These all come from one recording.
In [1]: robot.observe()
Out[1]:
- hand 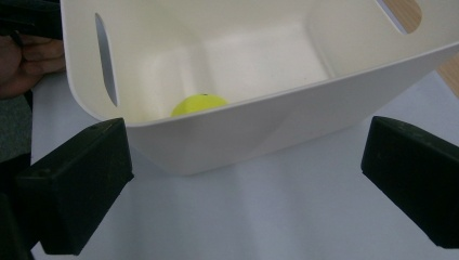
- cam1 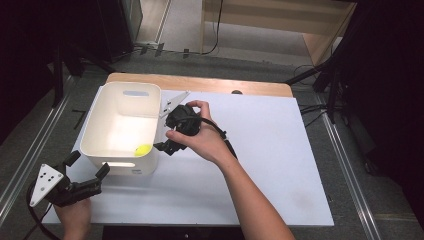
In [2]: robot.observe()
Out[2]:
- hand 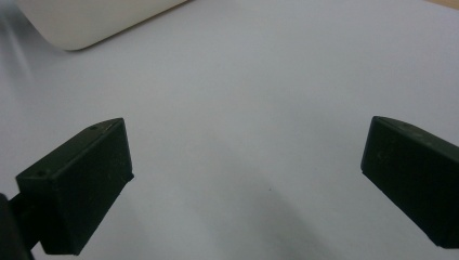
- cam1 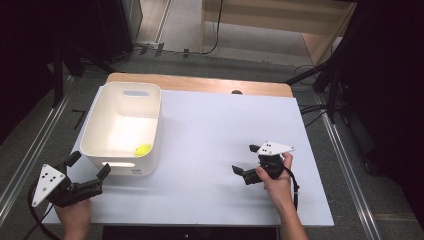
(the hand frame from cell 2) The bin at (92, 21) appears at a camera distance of 25.6 centimeters.
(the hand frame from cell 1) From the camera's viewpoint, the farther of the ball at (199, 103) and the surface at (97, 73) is the ball at (199, 103).
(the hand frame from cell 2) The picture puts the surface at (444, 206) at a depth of 6.3 centimeters.
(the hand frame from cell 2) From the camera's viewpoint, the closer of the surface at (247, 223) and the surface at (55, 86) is the surface at (247, 223).
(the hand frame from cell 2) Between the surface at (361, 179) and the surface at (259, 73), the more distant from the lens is the surface at (259, 73).
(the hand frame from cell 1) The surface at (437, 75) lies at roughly 30.4 centimeters from the camera.
